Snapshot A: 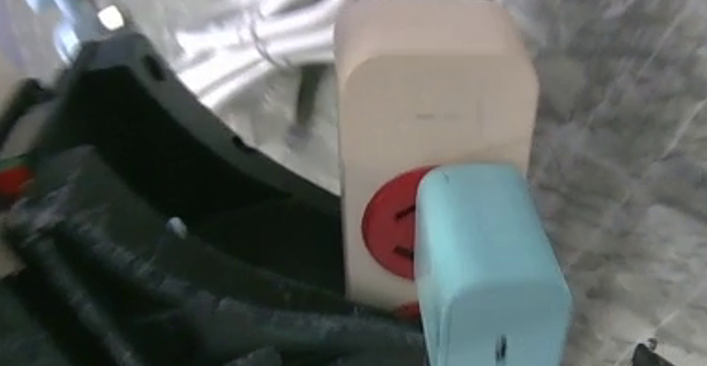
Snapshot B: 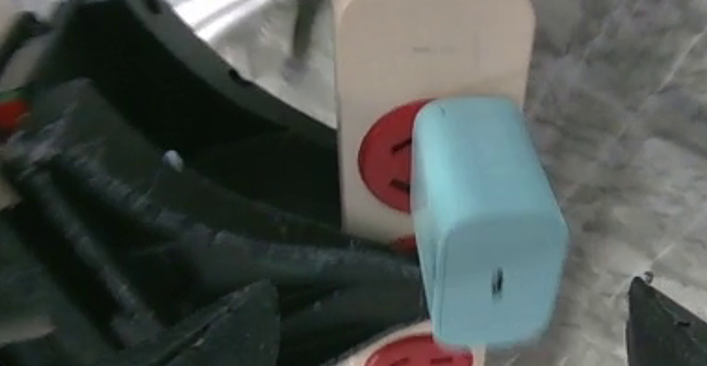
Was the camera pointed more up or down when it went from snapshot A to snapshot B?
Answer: Down.
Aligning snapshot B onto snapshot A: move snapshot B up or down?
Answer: Down.
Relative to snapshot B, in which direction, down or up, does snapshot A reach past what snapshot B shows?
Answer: Up.
